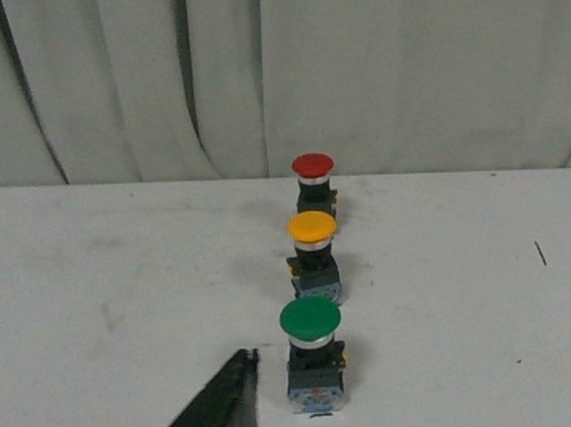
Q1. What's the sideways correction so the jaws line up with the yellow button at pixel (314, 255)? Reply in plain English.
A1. In the left-right direction, the yellow button at pixel (314, 255) is displaced from the claw by 0.040 meters to the left.

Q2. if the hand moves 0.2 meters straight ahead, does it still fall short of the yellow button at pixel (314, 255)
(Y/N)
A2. Y

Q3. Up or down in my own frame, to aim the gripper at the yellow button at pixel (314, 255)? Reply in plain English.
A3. To aim directly at the yellow button at pixel (314, 255), the end effector must shift, in its own frame, down.

